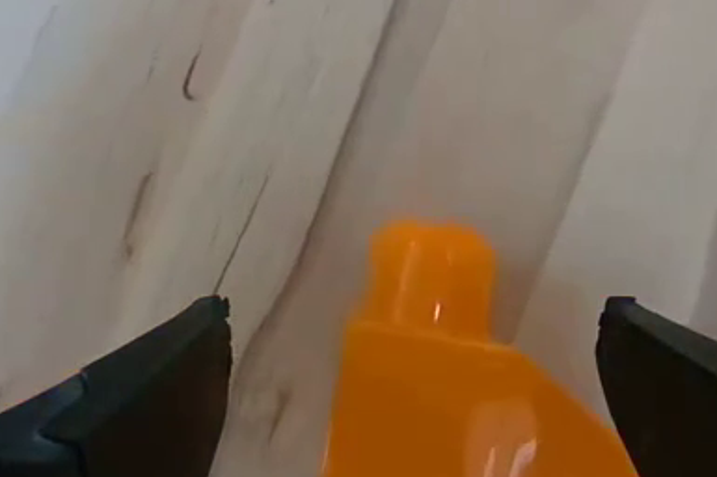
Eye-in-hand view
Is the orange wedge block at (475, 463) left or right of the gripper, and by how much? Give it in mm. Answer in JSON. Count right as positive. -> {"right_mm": 10}
